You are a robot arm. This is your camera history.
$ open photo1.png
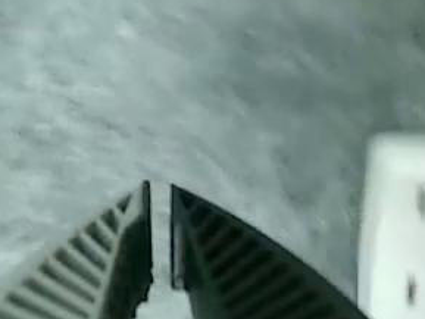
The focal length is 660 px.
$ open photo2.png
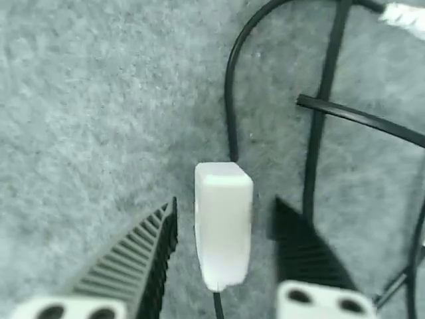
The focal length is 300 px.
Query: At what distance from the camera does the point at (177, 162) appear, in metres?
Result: 0.143
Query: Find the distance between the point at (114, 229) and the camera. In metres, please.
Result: 0.145
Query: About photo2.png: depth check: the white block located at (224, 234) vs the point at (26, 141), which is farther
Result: point at (26, 141)
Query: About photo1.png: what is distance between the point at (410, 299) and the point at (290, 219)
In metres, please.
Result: 0.035
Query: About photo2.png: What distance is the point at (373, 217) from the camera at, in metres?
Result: 0.165
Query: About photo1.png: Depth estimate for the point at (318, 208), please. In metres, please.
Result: 0.171
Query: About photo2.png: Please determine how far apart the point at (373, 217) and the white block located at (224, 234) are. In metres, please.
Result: 0.102
